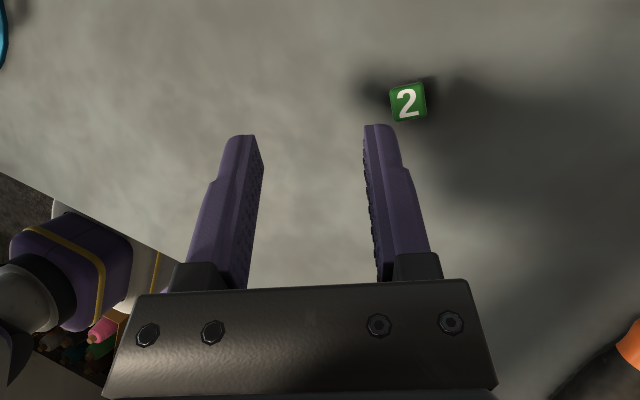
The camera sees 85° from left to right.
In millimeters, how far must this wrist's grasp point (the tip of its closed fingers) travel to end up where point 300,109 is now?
76

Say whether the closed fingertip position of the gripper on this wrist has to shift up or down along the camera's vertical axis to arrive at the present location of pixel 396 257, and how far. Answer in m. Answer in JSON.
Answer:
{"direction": "down", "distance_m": 0.033}

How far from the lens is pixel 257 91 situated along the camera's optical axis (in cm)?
20.0

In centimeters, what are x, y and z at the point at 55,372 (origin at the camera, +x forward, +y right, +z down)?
(164.8, -124.8, 81.4)

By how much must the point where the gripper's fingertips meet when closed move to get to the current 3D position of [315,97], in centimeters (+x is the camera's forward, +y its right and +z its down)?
(6.4, 0.1, -3.7)

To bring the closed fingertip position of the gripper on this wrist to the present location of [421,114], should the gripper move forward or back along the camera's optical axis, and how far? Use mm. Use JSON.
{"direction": "forward", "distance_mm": 38}

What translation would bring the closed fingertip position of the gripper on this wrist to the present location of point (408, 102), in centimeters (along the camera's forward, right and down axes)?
(3.8, 4.5, -2.7)

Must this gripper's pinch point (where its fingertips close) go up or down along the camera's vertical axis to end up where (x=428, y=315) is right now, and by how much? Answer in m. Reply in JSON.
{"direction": "down", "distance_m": 0.041}

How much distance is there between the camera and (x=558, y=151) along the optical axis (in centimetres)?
17.2

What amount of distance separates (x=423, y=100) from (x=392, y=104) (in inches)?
0.57

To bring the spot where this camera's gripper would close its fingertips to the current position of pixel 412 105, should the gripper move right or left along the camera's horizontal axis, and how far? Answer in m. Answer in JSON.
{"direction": "right", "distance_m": 0.047}

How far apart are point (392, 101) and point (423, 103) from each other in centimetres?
1.5

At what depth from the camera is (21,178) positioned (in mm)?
270

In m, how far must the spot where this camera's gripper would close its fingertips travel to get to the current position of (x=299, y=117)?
0.076

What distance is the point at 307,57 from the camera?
0.187 meters

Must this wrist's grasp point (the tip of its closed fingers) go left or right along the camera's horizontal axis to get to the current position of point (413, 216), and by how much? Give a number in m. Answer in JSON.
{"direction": "right", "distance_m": 0.028}

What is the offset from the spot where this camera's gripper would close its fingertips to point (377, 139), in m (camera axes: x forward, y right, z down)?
(-0.015, 0.022, 0.000)

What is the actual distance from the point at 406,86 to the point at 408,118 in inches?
0.59

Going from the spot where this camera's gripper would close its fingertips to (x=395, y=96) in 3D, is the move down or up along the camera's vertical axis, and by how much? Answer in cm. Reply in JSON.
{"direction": "up", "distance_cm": 3.0}

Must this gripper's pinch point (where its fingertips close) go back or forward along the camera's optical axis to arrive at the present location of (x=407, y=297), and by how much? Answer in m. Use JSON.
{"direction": "back", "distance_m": 0.061}
